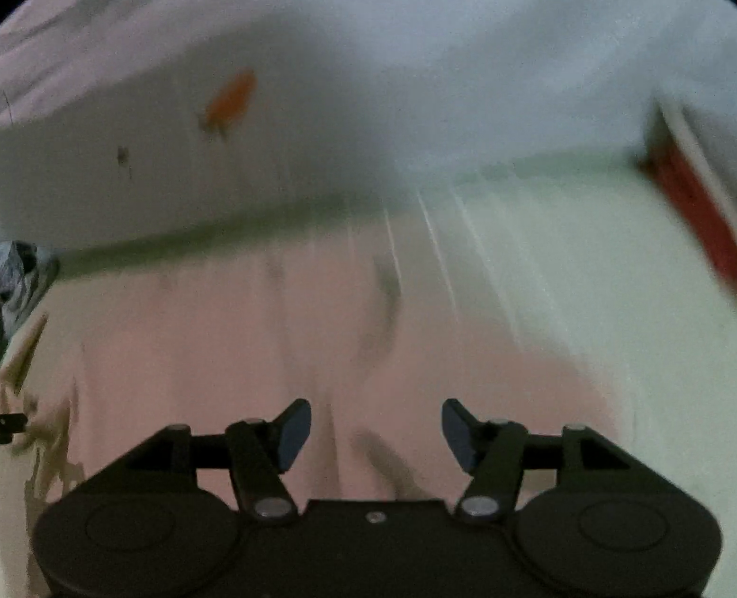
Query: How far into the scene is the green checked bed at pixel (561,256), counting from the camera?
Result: Approx. 11.4 inches.
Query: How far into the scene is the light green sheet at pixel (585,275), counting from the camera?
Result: Approx. 10.7 inches.
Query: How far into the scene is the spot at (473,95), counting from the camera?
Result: Approx. 9.7 inches.
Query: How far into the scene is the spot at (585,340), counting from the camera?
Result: Approx. 9.1 inches.
